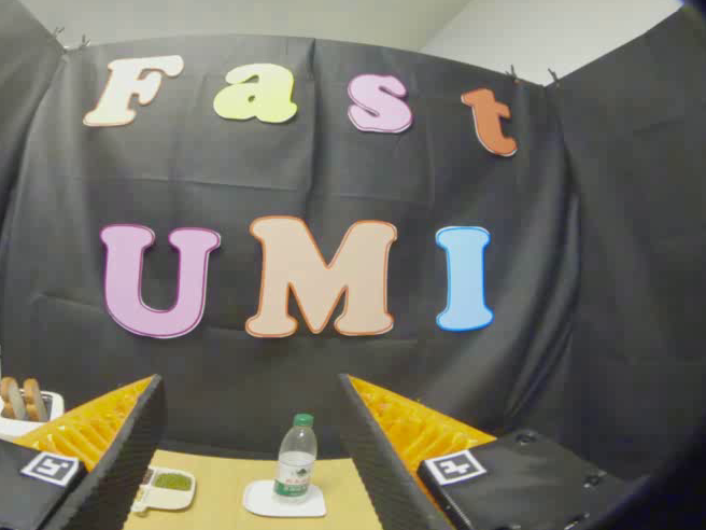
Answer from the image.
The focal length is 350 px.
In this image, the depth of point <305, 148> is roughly 87 centimeters.
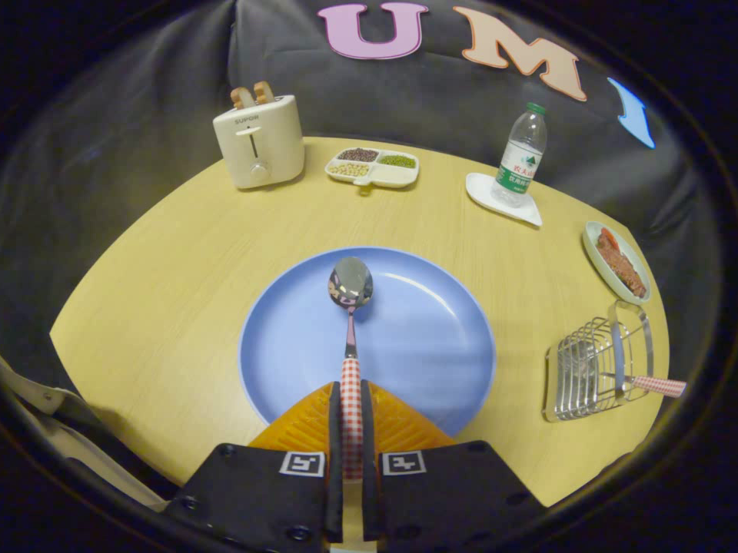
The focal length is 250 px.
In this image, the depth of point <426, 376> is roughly 19 centimeters.
